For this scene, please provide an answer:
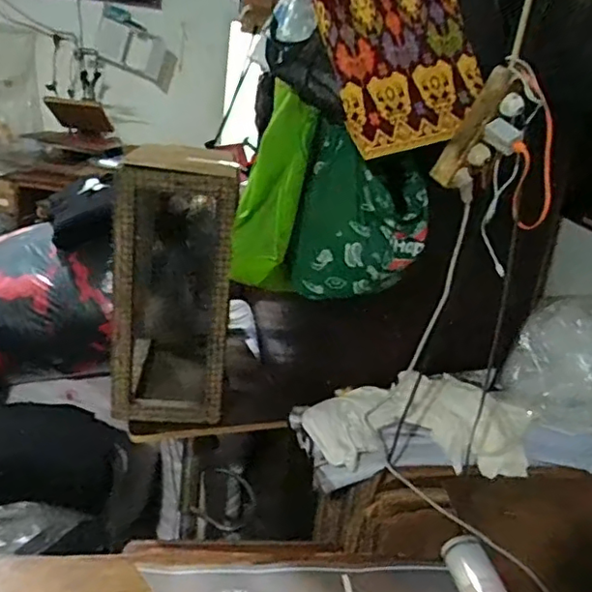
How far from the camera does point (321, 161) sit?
3.785 ft

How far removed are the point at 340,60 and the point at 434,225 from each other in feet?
1.132

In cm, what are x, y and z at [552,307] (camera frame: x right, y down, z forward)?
(62.5, 2.7, 144.3)

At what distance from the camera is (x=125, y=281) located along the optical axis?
1.198 meters

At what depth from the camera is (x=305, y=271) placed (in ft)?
3.956

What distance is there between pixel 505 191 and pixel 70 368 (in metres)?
1.396

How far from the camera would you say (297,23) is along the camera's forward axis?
1.064 m

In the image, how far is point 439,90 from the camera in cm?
104.2

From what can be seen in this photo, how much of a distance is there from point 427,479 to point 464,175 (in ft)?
2.123

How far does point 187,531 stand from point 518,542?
0.913 metres

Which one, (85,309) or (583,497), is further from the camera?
(85,309)

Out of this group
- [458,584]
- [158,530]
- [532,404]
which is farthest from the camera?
[158,530]

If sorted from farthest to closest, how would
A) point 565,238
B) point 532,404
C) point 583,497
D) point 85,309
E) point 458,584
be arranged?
point 85,309
point 565,238
point 532,404
point 583,497
point 458,584

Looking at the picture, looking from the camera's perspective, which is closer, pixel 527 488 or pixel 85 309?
pixel 527 488

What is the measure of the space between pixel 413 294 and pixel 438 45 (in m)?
0.489

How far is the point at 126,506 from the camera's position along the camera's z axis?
2.095 m

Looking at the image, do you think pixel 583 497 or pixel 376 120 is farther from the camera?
pixel 583 497

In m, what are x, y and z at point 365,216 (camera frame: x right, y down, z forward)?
(0.132, -0.153, 1.136)

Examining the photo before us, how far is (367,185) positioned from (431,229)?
6.11 inches

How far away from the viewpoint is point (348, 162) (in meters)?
1.118

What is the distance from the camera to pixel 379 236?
112.1 centimetres

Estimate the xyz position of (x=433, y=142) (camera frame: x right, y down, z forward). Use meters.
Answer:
(0.234, -0.261, 1.008)

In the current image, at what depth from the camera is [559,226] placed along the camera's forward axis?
5.276 feet
